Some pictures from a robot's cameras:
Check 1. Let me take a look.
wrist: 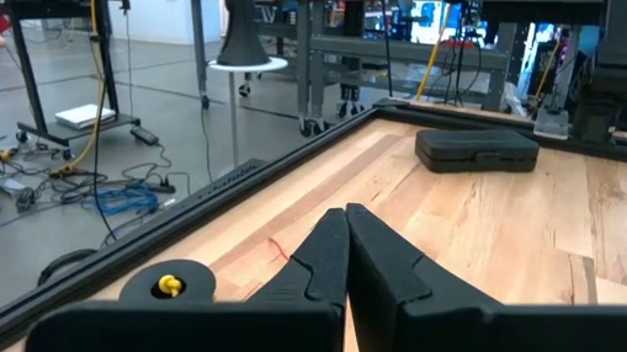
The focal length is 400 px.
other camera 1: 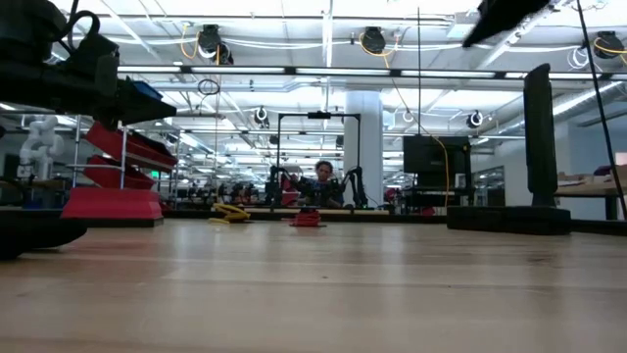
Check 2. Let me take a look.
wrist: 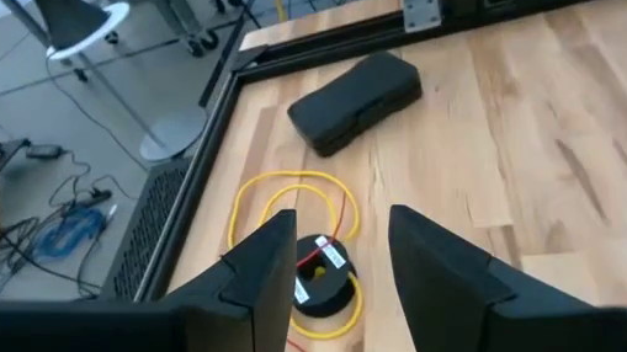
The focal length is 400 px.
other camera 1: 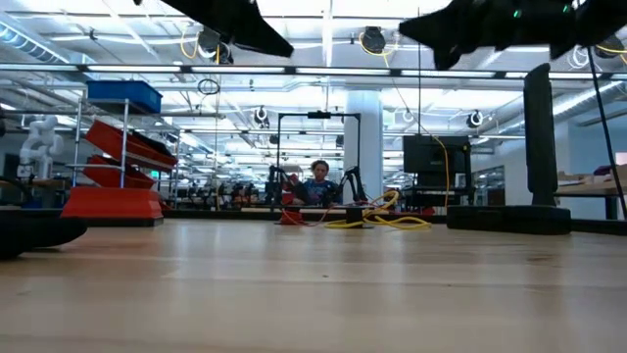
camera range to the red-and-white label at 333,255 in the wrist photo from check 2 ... 356 millimeters
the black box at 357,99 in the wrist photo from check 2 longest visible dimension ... 160 millimeters
